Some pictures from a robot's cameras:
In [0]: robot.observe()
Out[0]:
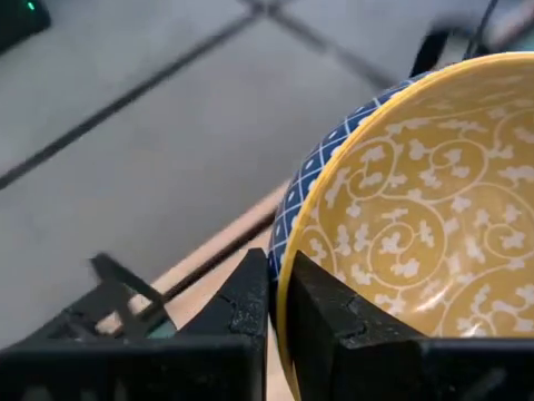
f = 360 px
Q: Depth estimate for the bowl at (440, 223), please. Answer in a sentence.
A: In camera coordinates, the bowl at (440, 223) has a depth of 0.13 metres.
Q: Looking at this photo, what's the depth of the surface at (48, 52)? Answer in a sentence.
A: The camera sees the surface at (48, 52) at a depth of 1.90 metres.
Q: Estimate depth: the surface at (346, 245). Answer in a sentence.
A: The estimated depth of the surface at (346, 245) from the camera is 0.13 metres.
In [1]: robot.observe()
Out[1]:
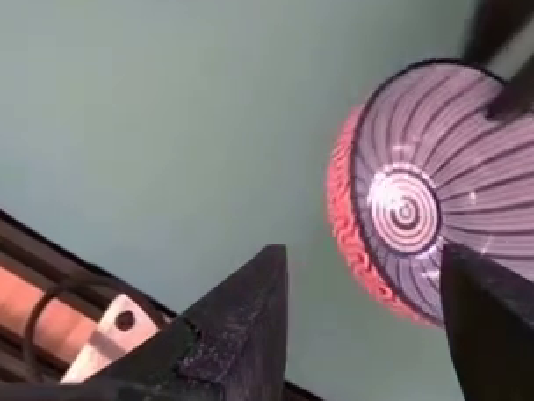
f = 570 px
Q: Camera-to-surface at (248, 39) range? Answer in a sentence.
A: The surface at (248, 39) sits 0.29 metres from the camera.
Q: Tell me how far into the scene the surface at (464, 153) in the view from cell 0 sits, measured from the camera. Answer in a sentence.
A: Relative to the camera, the surface at (464, 153) in the view from cell 0 sits at a depth of 0.13 metres.
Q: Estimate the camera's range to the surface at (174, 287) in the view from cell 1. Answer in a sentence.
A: The range from the camera to the surface at (174, 287) in the view from cell 1 is 0.29 metres.
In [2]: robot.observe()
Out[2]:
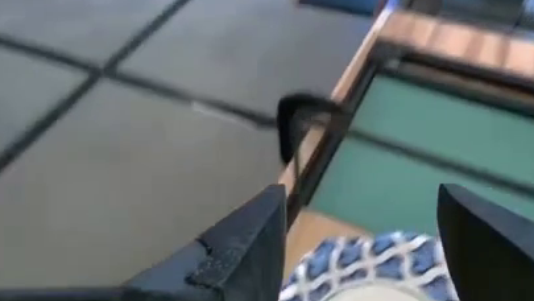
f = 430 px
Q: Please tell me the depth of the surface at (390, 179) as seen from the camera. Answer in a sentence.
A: From the lens, the surface at (390, 179) is about 0.51 metres away.
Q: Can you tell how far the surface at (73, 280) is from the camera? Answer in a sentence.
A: The z-distance from the camera to the surface at (73, 280) is 1.34 metres.
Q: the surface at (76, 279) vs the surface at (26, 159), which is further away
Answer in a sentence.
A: Between the surface at (76, 279) and the surface at (26, 159), the more distant from the lens is the surface at (26, 159).
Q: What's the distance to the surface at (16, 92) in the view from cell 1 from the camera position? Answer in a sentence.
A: By my estimate, the surface at (16, 92) in the view from cell 1 is 0.28 metres from the camera.
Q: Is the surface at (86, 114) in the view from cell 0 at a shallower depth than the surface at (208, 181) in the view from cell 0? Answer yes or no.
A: No
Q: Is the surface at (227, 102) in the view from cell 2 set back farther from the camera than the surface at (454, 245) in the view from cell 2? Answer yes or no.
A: Yes
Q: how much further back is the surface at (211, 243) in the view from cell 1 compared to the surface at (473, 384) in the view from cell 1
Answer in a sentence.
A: Measured from the camera, the surface at (211, 243) in the view from cell 1 sits behind the surface at (473, 384) in the view from cell 1 by 0.20 metres.
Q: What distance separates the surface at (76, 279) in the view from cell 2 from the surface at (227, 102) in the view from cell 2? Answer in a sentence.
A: The distance from the surface at (76, 279) in the view from cell 2 to the surface at (227, 102) in the view from cell 2 is 0.82 metres.
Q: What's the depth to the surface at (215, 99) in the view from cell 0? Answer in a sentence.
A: The camera sees the surface at (215, 99) in the view from cell 0 at a depth of 1.62 metres.
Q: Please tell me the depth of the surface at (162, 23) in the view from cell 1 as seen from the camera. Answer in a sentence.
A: The estimated depth of the surface at (162, 23) in the view from cell 1 from the camera is 0.28 metres.
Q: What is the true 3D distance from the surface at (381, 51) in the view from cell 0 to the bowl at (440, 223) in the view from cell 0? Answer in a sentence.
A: The distance separating the surface at (381, 51) in the view from cell 0 and the bowl at (440, 223) in the view from cell 0 is roughly 1.74 metres.
